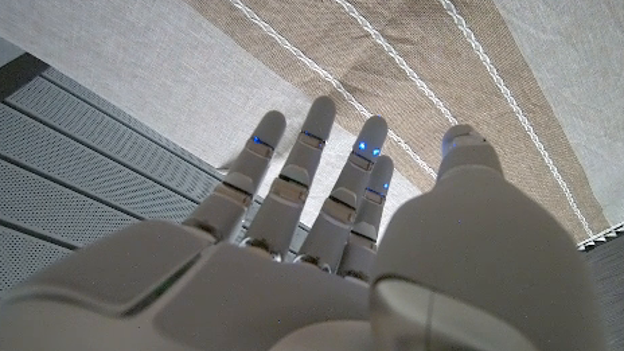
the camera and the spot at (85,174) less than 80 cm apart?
no
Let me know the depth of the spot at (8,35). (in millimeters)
567
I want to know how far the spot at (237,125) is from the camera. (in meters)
0.65
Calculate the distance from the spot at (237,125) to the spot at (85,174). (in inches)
38
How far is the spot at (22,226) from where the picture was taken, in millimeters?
1076
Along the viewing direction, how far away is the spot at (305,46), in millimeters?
540
